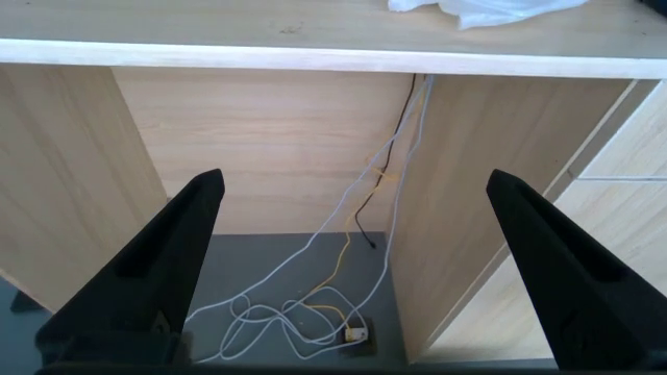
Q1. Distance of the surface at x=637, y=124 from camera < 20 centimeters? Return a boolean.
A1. false

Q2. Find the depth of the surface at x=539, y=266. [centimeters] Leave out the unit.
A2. 10

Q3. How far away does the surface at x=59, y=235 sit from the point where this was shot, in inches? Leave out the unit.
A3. 25

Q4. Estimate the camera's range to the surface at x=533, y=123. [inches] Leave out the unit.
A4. 19

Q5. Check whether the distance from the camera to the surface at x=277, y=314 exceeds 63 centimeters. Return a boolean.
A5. true

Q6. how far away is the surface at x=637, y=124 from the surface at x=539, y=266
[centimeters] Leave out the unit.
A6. 35

